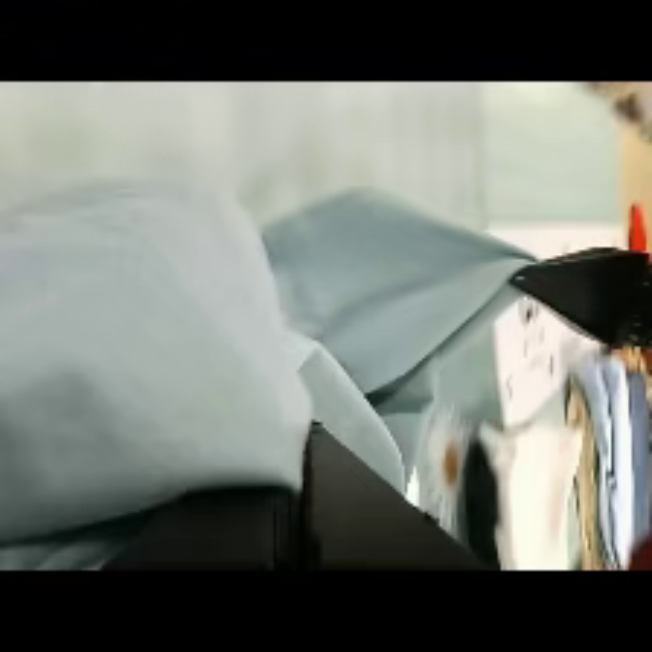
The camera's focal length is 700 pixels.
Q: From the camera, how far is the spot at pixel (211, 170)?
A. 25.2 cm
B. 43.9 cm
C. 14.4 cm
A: B
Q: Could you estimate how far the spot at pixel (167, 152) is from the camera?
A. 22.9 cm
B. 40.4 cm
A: B
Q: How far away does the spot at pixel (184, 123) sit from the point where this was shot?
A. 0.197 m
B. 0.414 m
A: B
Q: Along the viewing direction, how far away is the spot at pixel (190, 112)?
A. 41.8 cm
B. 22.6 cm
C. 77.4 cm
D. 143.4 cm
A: A
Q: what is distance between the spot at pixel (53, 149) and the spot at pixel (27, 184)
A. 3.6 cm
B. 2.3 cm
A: B
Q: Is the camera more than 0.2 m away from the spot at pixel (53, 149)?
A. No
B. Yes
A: B
